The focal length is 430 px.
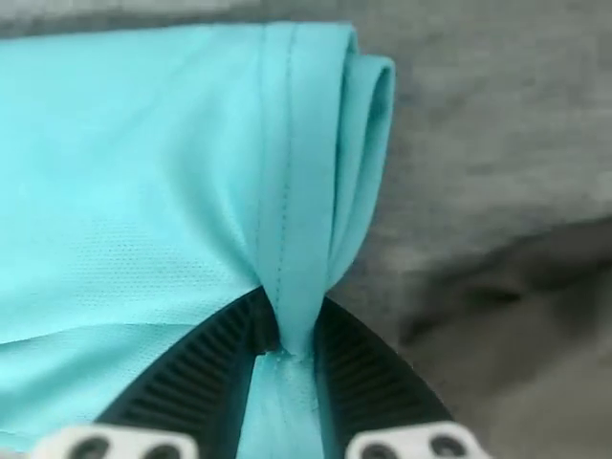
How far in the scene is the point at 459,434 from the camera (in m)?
0.075

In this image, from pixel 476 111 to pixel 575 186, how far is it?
1.51 inches

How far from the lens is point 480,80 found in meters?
0.114

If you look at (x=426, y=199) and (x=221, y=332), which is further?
(x=426, y=199)

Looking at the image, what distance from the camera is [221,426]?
0.082 meters

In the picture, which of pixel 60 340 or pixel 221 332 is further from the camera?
pixel 60 340

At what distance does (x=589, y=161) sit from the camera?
123 millimetres

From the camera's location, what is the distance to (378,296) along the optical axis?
0.145 meters

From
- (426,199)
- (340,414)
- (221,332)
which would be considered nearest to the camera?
(340,414)

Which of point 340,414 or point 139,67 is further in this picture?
point 139,67

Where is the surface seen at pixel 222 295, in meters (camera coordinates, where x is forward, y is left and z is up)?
(0.129, 0.028, -0.020)

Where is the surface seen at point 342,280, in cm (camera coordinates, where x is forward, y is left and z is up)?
(14.3, -0.9, -1.7)

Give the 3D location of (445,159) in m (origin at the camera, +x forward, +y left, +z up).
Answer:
(0.123, -0.037, 0.020)

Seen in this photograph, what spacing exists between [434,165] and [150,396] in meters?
0.093

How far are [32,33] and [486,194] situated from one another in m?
0.131

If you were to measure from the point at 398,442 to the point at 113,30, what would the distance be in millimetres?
115

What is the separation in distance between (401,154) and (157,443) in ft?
0.302

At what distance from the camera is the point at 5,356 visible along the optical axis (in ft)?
0.477

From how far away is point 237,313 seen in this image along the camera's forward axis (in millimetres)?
115

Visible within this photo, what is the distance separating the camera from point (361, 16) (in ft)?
0.354

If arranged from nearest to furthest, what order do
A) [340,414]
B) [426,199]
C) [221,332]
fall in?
[340,414] → [221,332] → [426,199]

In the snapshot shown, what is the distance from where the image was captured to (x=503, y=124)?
0.119 meters
